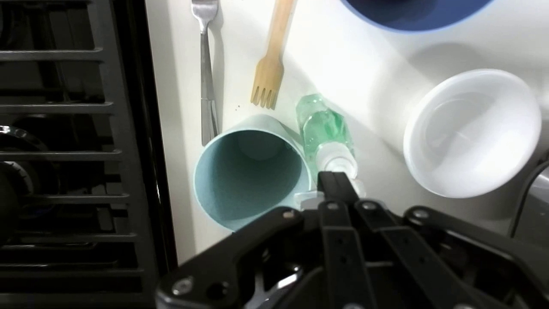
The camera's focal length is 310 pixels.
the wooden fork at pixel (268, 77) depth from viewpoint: 336 mm
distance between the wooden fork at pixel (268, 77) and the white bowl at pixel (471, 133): 236 mm
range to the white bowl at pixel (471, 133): 354 mm
